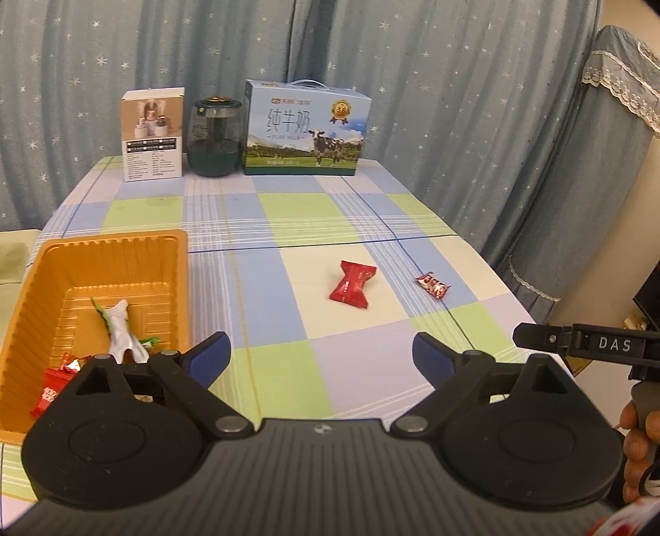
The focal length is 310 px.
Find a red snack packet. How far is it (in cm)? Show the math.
Pixel: (352, 285)
Endpoints: (347, 304), (357, 263)
Apparent span = √((357 − 347)² + (304 − 263)²) = 42 px
Real span ≈ 5.9 cm
Depth = focal length × real span / apparent span = 310 × 5.9 / 42 = 43.5 cm
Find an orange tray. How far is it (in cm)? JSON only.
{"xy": [182, 264], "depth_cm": 31.5}
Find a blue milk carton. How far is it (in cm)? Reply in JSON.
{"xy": [305, 130], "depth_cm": 63.7}
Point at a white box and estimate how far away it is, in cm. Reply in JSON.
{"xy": [153, 136], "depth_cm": 52.1}
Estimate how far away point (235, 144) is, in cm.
60.8
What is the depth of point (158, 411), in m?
0.058
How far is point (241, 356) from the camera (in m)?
0.314
